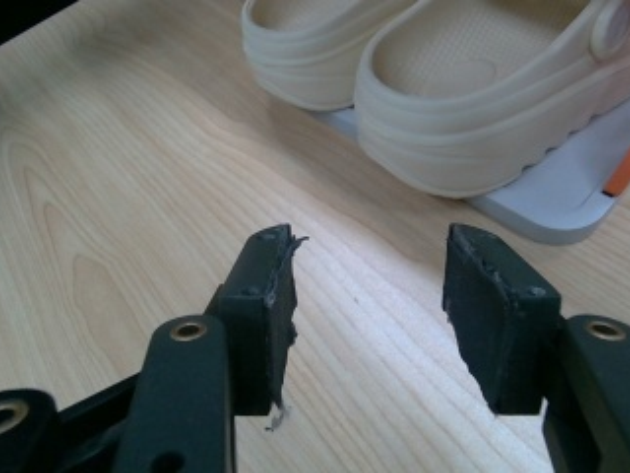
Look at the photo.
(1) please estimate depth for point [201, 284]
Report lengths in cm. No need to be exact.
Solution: 22 centimetres
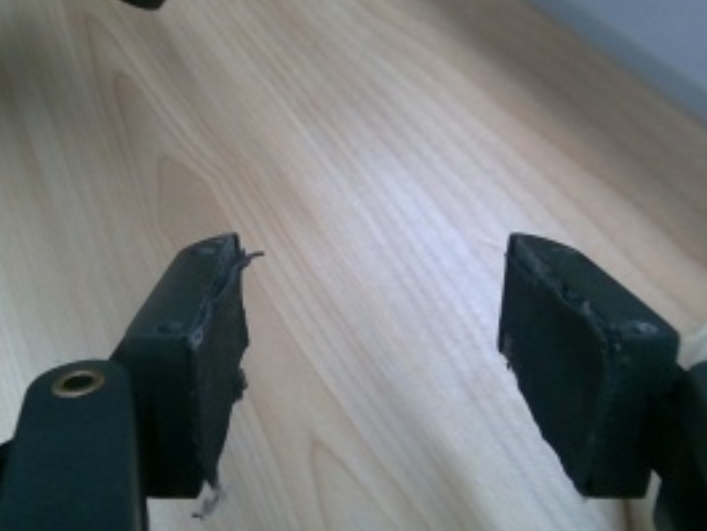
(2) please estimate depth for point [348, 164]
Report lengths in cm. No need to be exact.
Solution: 21 centimetres
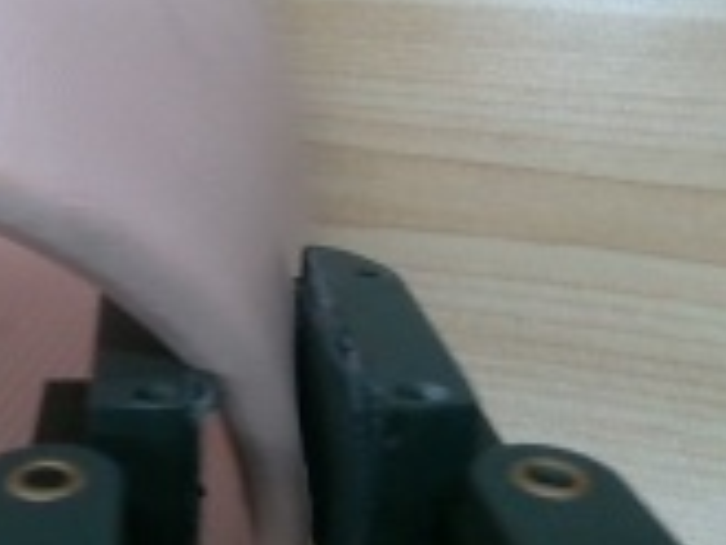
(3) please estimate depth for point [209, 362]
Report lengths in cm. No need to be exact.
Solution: 8 centimetres
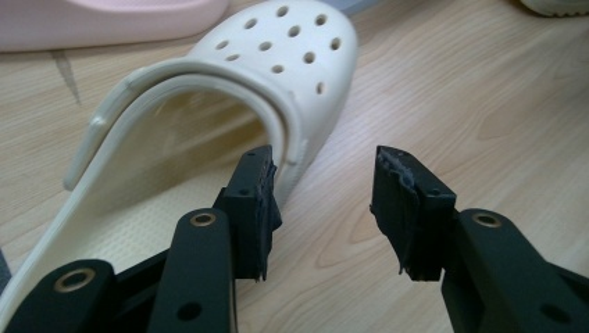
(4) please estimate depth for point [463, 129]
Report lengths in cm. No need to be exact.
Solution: 25 centimetres
